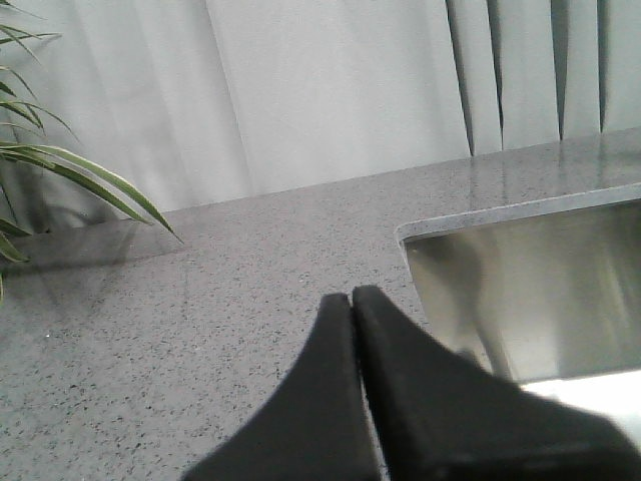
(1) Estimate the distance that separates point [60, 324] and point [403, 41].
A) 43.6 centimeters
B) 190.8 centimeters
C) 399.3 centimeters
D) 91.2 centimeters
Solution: A
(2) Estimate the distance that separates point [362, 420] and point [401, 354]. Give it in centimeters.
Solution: 2.1 centimeters
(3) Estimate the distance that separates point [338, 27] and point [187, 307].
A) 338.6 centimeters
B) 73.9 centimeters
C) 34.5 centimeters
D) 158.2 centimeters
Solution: C
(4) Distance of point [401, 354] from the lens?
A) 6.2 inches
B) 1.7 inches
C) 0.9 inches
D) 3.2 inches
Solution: D
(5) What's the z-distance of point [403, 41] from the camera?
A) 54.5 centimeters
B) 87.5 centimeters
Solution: A
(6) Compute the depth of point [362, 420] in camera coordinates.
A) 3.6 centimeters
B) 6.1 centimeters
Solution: B
